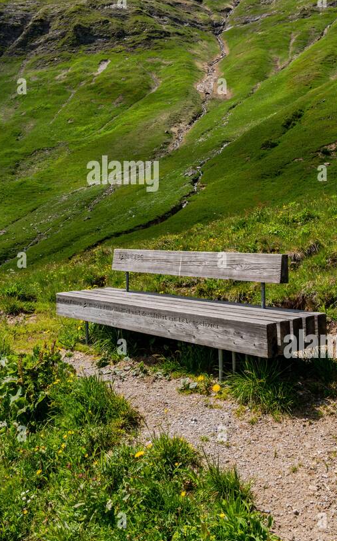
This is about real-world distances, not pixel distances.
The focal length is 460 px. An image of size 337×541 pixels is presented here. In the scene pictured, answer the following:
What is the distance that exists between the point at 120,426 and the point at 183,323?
6.73 feet

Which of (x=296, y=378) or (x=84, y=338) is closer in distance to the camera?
(x=296, y=378)

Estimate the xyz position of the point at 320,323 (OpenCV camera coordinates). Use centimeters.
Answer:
(254, 85, 835)

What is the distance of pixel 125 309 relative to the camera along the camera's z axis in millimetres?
9929

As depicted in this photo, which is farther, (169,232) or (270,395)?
(169,232)

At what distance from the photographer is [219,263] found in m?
9.87

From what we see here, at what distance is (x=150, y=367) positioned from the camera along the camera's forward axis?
384 inches

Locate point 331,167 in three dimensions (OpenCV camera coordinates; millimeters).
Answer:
(18514, -11889, 53746)

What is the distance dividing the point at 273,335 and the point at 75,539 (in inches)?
149

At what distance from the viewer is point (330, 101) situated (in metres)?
71.4

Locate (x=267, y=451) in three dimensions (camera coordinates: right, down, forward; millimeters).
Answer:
(1305, 2395, 6858)

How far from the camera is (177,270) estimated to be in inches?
427

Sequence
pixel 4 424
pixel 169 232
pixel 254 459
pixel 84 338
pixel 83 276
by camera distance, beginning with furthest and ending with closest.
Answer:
pixel 169 232, pixel 83 276, pixel 84 338, pixel 4 424, pixel 254 459

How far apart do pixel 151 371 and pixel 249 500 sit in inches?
158

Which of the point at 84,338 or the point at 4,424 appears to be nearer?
the point at 4,424

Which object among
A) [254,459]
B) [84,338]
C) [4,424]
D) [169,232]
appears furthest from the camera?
[169,232]

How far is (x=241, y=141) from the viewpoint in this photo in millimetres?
71036

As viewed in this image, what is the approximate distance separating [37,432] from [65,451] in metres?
0.89

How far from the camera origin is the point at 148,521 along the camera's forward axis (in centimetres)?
570

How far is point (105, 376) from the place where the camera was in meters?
9.64

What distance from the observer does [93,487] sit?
626cm

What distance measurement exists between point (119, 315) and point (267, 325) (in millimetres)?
3788

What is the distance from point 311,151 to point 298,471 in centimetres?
5823
